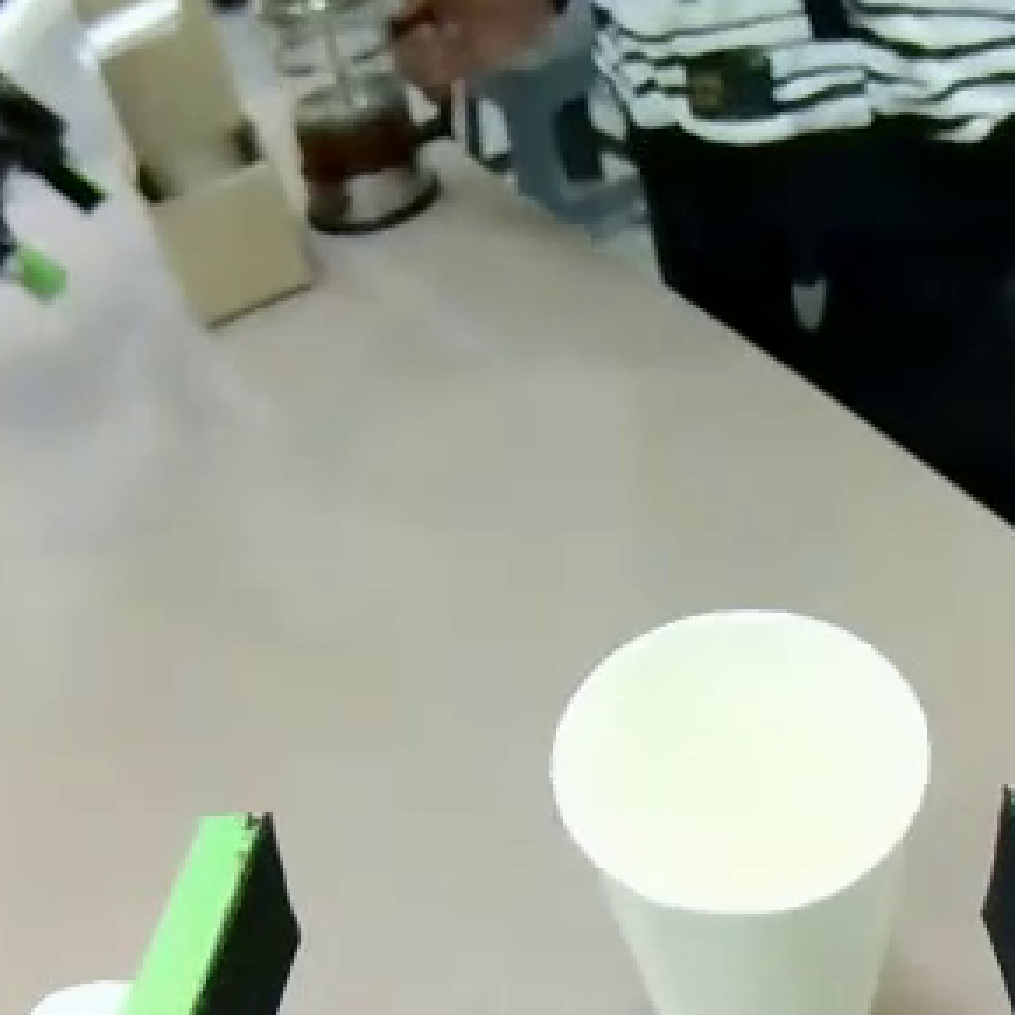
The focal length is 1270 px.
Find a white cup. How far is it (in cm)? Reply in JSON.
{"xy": [740, 775], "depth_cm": 33.6}
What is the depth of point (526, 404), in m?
0.687
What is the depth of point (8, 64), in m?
0.642
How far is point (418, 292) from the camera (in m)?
0.797
